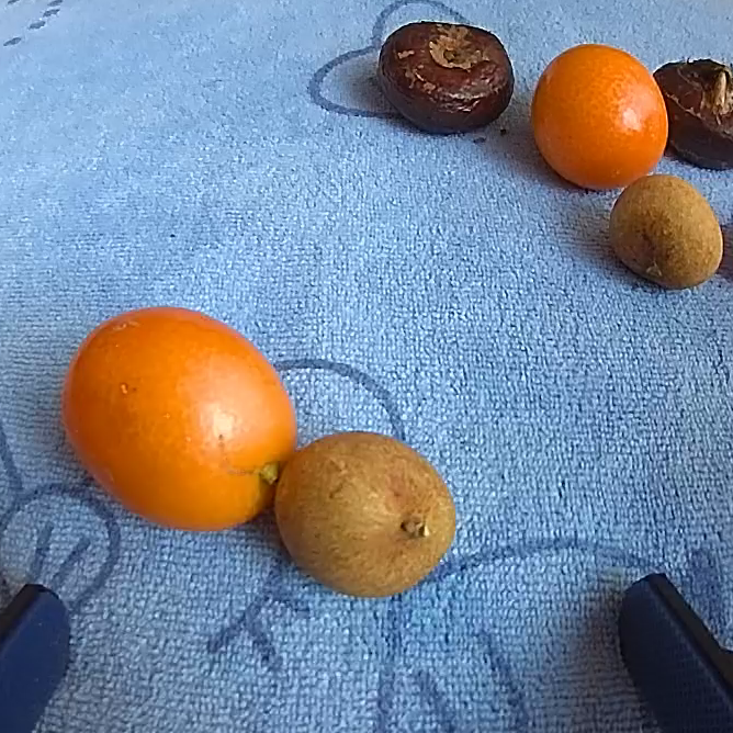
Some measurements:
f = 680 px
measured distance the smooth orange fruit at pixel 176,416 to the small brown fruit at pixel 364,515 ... 3 centimeters
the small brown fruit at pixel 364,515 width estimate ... 3 centimeters
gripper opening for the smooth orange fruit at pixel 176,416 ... 4 centimeters
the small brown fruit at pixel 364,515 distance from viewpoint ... 10 centimeters
